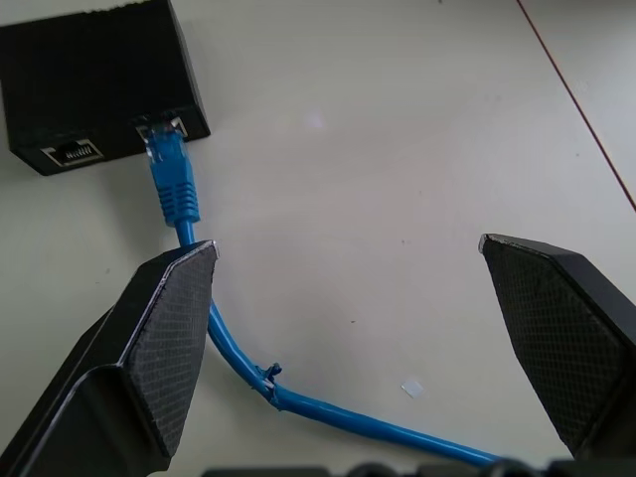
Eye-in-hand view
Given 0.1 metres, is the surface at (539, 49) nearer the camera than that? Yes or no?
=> No
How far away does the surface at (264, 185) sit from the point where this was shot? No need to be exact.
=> The range from the camera to the surface at (264, 185) is 0.15 metres.
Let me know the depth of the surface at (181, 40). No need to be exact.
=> The distance from the camera to the surface at (181, 40) is 0.15 metres.
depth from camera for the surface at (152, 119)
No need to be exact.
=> The z-distance from the camera to the surface at (152, 119) is 0.14 metres.
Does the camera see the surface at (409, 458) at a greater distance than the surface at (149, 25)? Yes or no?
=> No
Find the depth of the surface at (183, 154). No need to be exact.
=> The surface at (183, 154) has a depth from the camera of 0.14 metres.
